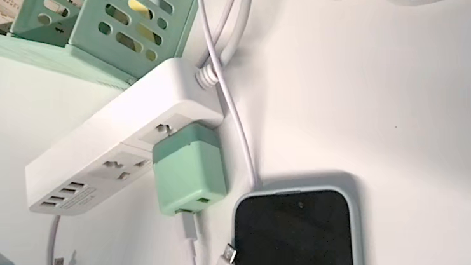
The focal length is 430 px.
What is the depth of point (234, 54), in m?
0.30
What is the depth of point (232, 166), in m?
0.27
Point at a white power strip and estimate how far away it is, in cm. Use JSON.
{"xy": [100, 157], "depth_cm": 28.5}
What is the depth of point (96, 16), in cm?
27.4
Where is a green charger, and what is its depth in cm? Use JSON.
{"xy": [189, 168], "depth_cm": 25.8}
